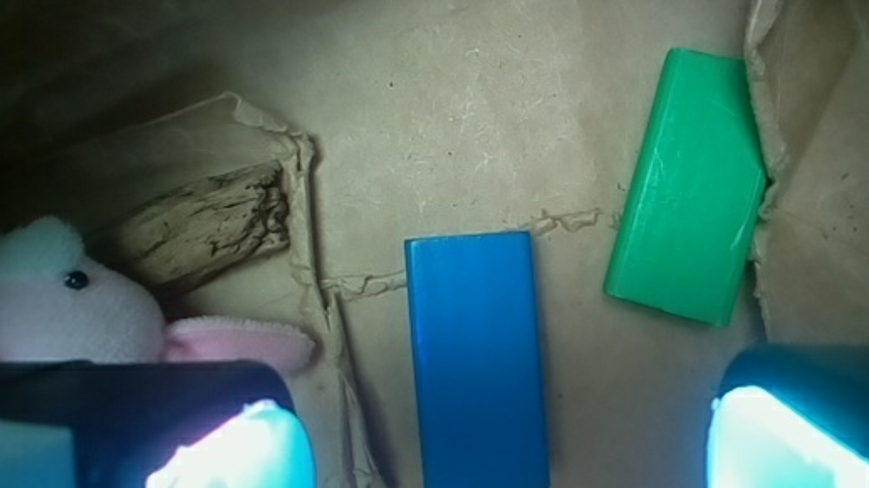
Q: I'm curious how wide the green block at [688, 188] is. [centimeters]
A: 2.8 cm.
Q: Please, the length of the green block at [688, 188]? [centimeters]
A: 6.0 cm.
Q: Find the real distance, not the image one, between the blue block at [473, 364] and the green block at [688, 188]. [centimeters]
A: 6.4 cm.
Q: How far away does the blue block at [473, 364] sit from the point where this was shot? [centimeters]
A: 12.6 cm.
